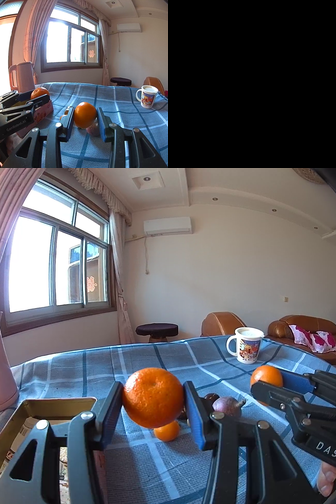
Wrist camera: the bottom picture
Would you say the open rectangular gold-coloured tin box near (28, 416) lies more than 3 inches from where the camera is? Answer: Yes
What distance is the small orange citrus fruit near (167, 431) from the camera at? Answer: About 7.1 inches
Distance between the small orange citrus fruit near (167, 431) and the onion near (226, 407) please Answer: About 3.5 inches
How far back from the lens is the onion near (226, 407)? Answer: About 7.8 inches
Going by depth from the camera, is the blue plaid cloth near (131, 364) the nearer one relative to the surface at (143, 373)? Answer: No
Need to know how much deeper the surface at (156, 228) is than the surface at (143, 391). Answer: About 81.9 inches
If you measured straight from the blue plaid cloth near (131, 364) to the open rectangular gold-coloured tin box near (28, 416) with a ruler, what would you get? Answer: About 11.2 inches
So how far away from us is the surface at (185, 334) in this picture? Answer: About 102.5 inches
